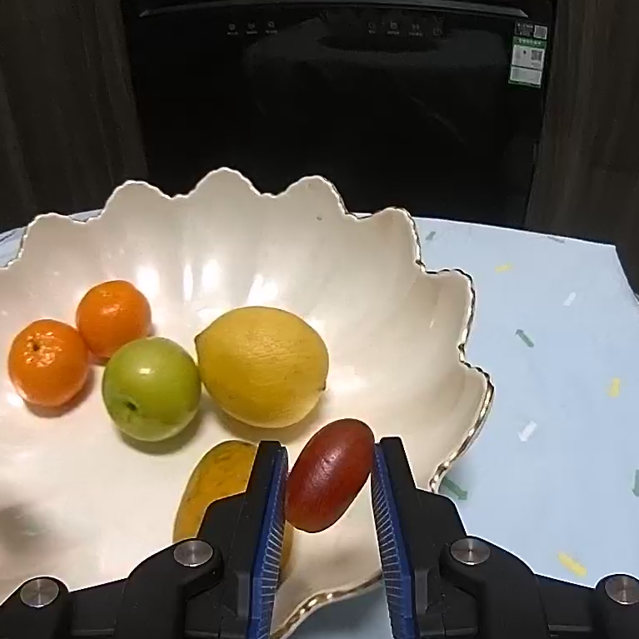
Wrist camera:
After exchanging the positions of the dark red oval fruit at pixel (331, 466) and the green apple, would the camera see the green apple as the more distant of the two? no
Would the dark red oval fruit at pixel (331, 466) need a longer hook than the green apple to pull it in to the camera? no
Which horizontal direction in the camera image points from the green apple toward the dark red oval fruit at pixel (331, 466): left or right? right
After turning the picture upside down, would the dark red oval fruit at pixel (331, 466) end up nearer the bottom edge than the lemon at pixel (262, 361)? no
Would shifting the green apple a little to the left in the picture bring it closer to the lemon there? no
